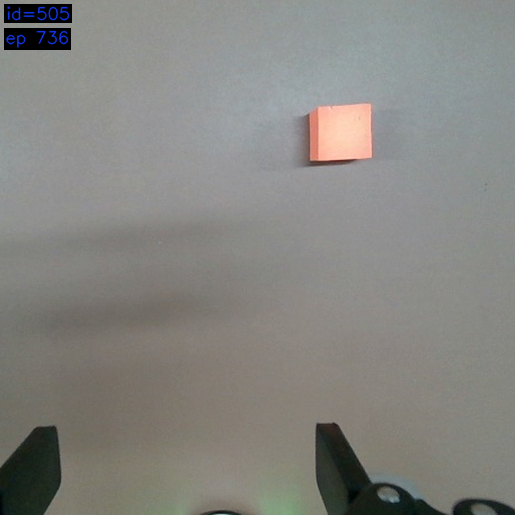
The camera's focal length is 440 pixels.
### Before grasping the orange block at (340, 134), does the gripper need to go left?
no

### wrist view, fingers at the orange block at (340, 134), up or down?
up

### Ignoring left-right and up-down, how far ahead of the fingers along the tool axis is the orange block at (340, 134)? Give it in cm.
35.7 cm

